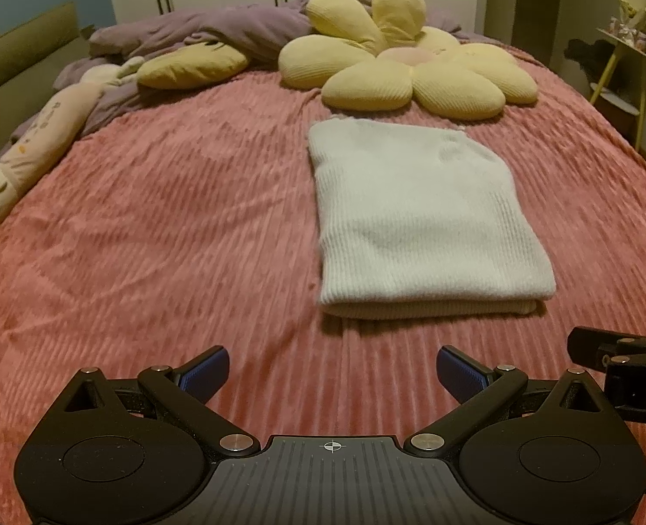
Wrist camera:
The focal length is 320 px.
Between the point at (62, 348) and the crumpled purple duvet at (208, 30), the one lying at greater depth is the crumpled purple duvet at (208, 30).
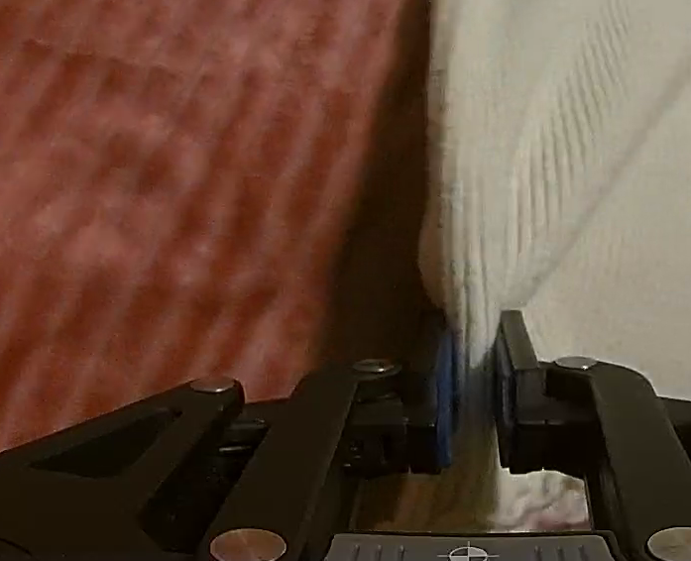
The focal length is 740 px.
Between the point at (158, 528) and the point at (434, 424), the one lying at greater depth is the point at (434, 424).
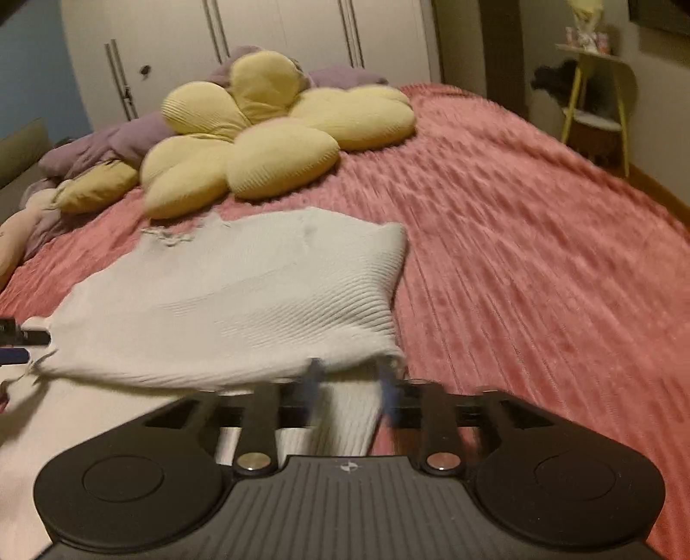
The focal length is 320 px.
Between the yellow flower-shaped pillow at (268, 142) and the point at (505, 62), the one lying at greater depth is the point at (505, 62).
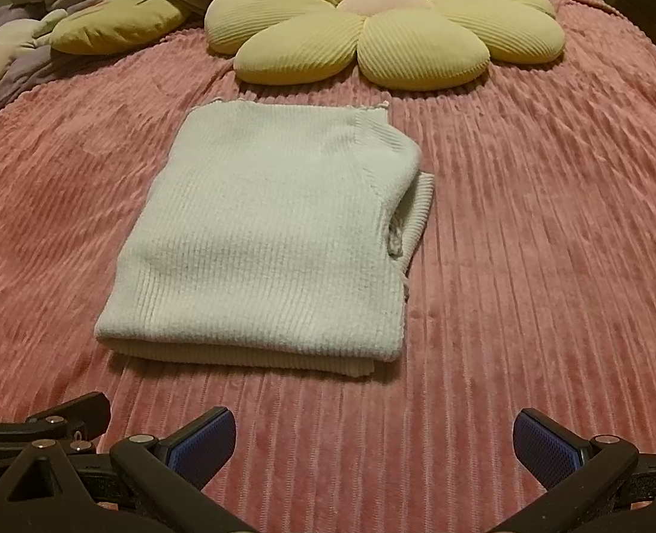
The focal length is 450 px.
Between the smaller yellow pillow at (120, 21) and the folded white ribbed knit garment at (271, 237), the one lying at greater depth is the smaller yellow pillow.
